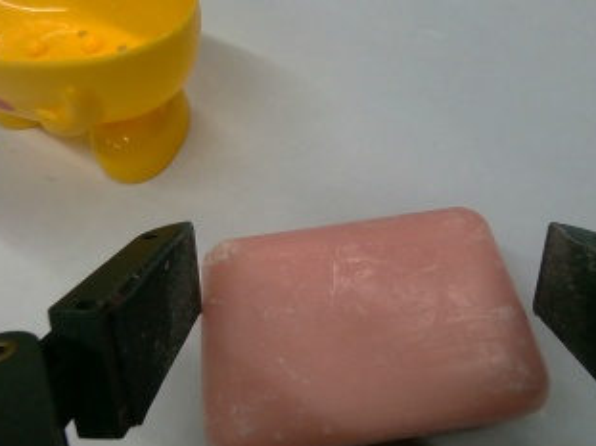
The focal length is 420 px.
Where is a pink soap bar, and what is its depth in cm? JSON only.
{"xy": [368, 345], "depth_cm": 7.9}
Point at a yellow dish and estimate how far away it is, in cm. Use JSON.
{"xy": [75, 66], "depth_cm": 10.5}
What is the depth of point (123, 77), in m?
0.113
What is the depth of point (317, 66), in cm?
18.4
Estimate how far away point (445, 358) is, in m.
0.082
